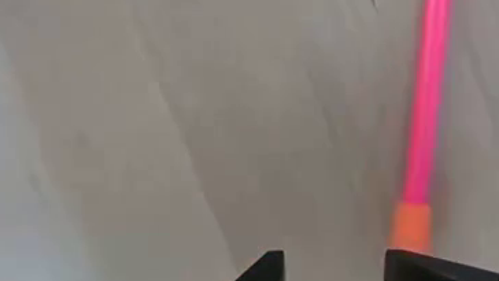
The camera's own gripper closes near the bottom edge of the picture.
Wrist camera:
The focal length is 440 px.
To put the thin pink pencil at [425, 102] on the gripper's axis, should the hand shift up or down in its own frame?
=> Up.
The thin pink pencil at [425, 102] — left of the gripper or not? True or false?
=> False.
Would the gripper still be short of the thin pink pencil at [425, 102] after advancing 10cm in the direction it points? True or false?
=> False.
